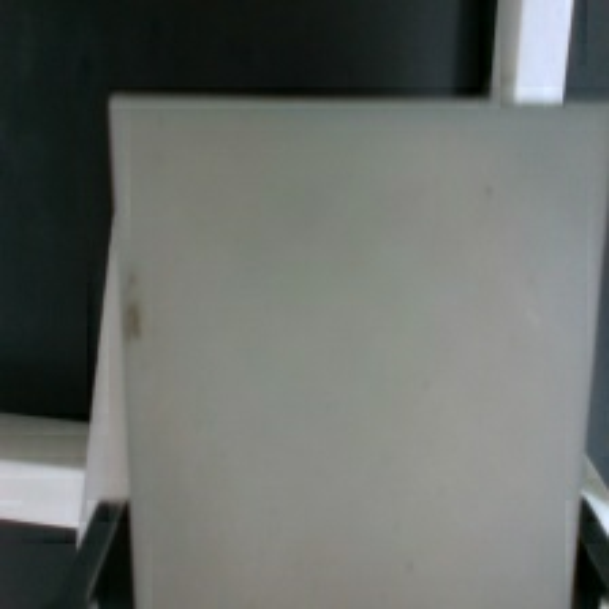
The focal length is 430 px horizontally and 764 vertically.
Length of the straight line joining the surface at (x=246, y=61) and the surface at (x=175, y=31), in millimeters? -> The real-world distance between the surface at (x=246, y=61) and the surface at (x=175, y=31) is approximately 36 mm.
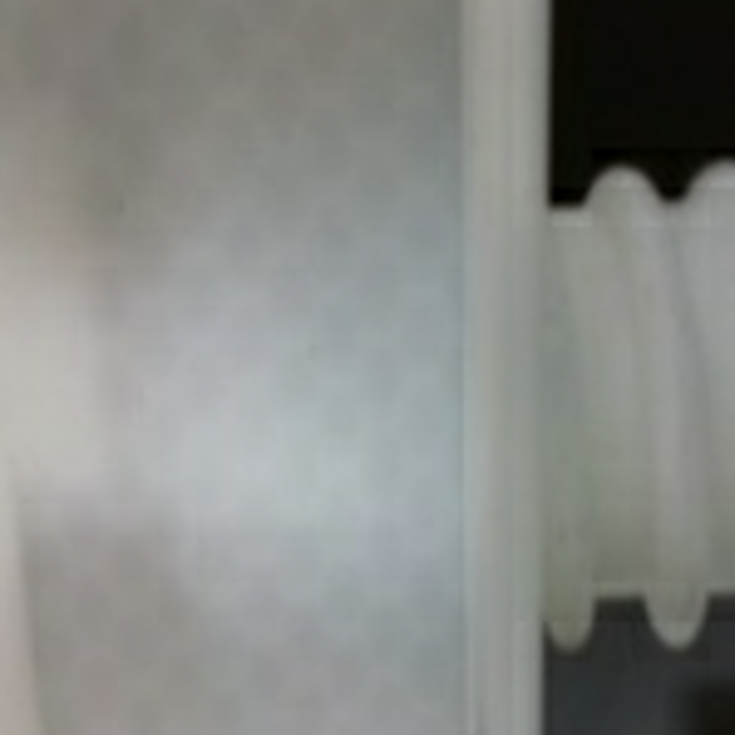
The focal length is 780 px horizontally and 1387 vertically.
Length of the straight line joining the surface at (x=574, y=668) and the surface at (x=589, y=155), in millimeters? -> The real-world distance between the surface at (x=574, y=668) and the surface at (x=589, y=155) is approximately 41 mm.
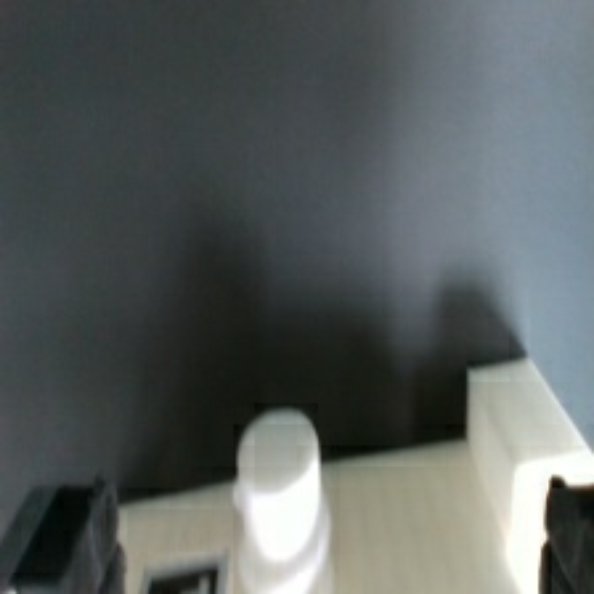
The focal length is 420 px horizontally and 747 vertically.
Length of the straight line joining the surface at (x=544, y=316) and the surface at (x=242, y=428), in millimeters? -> The real-world distance between the surface at (x=544, y=316) and the surface at (x=242, y=428) is approximately 97 mm.
